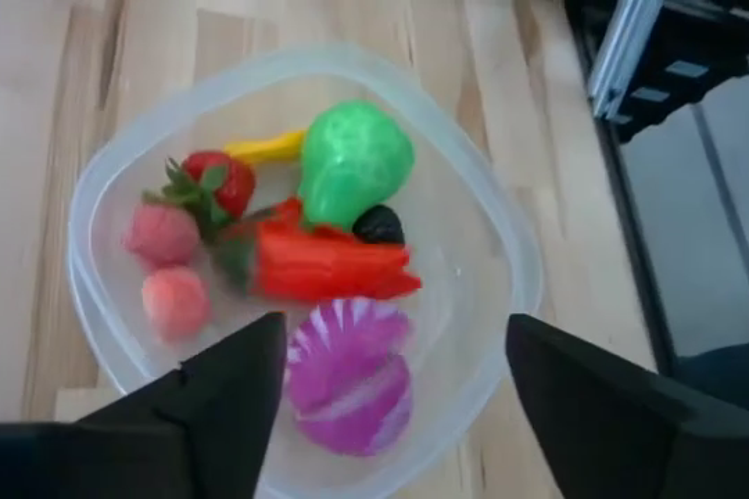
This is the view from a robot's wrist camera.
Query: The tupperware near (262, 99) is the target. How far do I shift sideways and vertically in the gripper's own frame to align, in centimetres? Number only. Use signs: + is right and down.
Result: (-6.1, -5.1)
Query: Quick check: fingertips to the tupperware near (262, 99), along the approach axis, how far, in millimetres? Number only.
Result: 155
